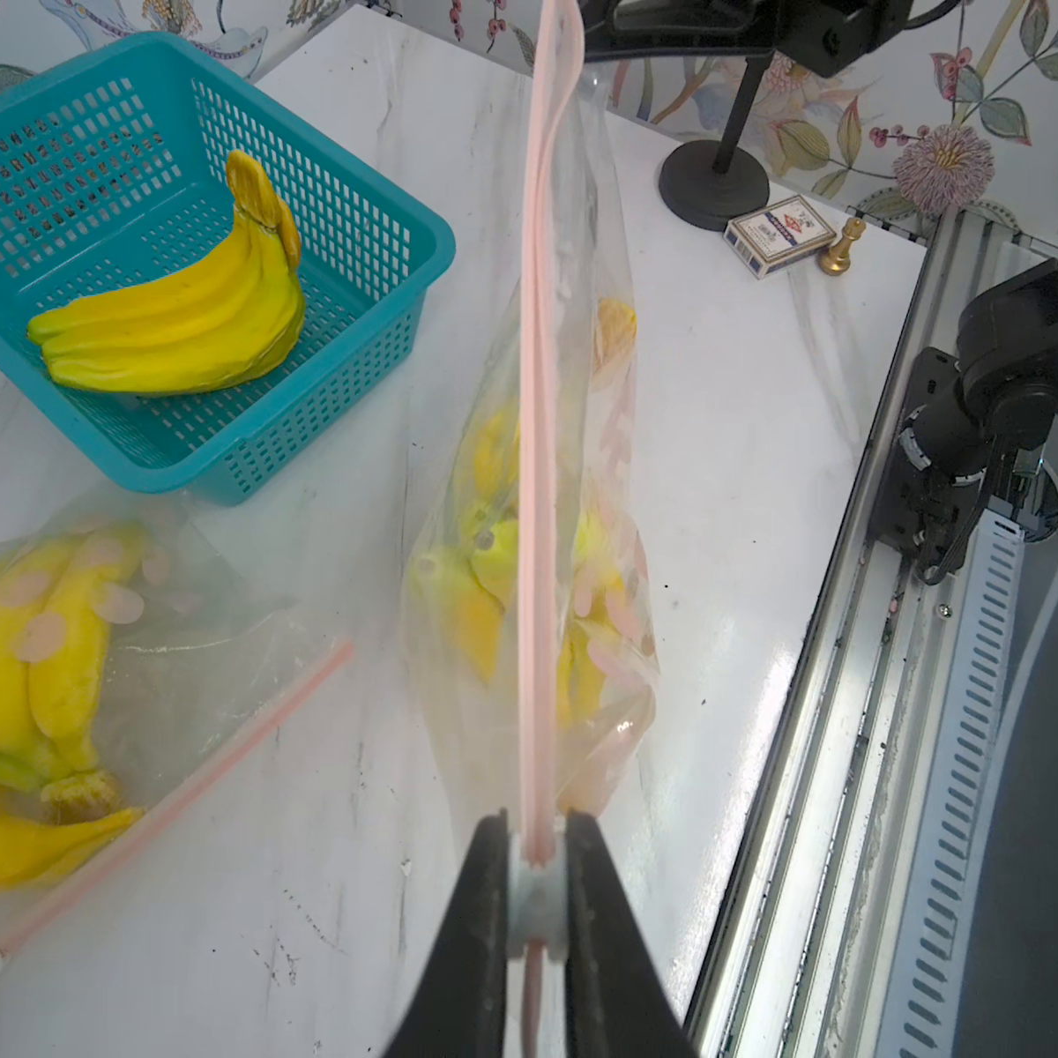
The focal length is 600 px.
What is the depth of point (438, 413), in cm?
48.0
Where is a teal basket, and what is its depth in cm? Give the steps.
Location: (61, 192)
Edges: (13, 87), (339, 413)
Apparent span = √((339 - 13)² + (413 - 87)²) = 461 px
True span ≈ 34.0 cm
Distance from the camera = focal length × true span / apparent span = 600 × 34.0 / 461 = 44.3 cm
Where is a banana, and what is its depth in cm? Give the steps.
Location: (66, 663)
Edges: (52, 740), (100, 530)
Apparent span = √((100 - 52)² + (740 - 530)²) = 215 px
True span ≈ 11.0 cm
Distance from the camera = focal length × true span / apparent span = 600 × 11.0 / 215 = 30.7 cm
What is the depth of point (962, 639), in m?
0.432
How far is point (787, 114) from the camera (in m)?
0.650
